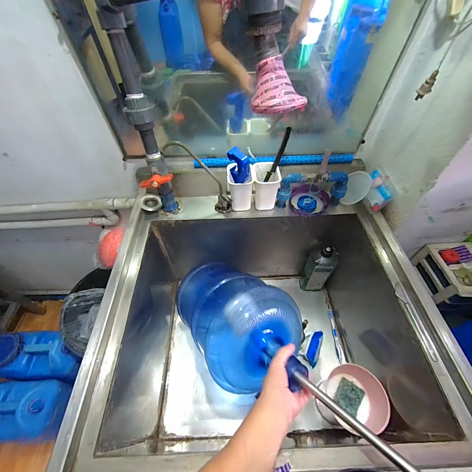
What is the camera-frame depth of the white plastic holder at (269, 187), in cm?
68.6
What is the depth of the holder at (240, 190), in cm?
68.3
